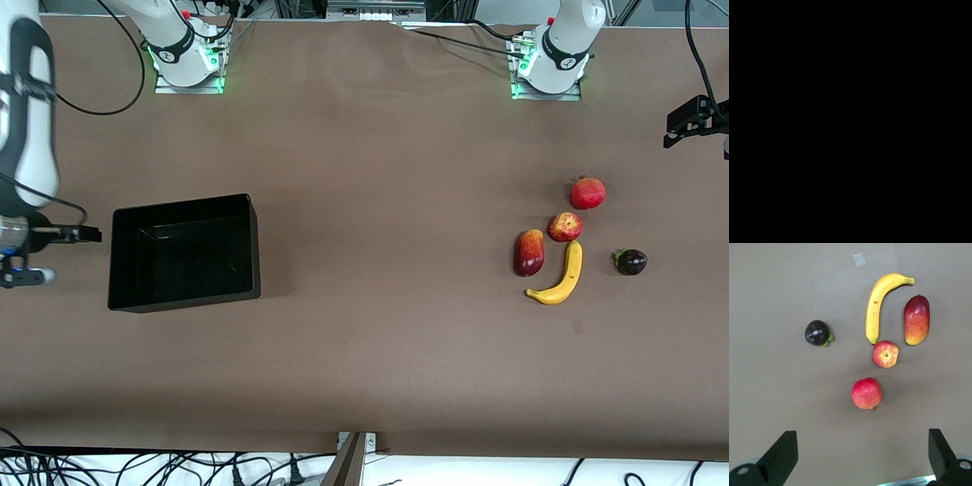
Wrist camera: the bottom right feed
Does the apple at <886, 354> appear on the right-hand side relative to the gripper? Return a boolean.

true

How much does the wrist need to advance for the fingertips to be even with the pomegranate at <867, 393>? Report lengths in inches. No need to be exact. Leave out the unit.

15

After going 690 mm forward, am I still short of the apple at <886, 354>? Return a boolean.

false

